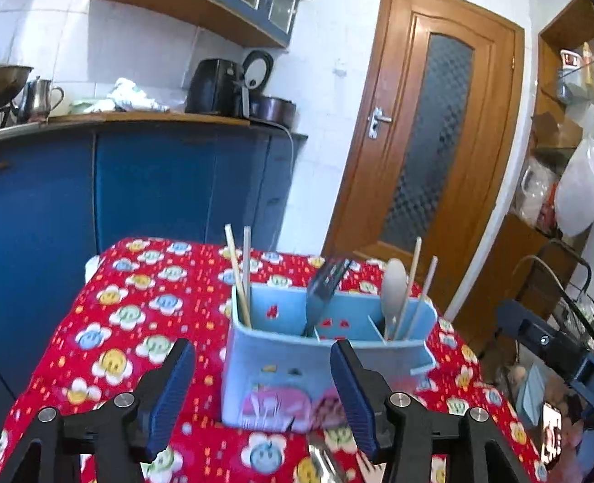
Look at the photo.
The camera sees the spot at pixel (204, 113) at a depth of 109 centimetres.
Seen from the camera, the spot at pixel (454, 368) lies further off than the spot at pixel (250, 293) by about 12 centimetres.
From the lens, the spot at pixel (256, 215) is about 139 centimetres away.
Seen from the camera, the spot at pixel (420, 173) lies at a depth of 140 centimetres.
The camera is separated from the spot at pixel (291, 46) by 141 centimetres.
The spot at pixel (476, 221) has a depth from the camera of 134 centimetres.
